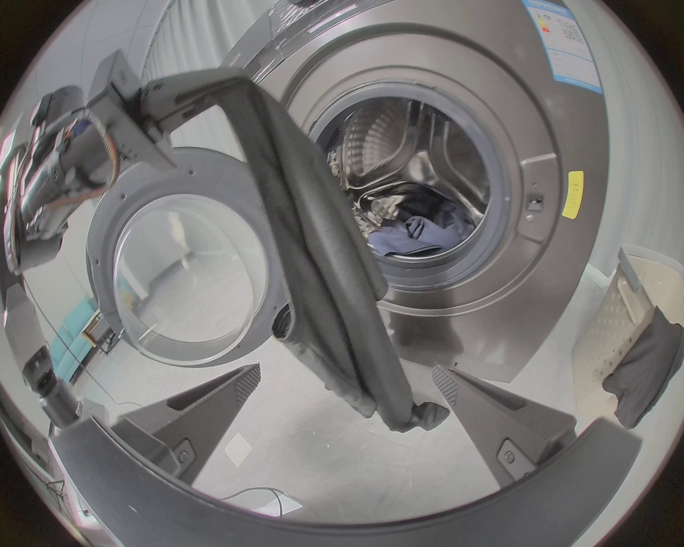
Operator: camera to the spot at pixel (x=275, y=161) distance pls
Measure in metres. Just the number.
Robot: 0.108
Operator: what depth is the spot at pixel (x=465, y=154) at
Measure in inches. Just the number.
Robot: 13.6
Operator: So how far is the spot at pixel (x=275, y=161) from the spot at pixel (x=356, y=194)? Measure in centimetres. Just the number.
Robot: 53.0
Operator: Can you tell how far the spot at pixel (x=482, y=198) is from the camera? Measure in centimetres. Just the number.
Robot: 39.2
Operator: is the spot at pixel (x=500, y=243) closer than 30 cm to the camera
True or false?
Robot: true
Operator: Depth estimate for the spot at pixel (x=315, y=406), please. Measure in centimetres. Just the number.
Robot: 46.9
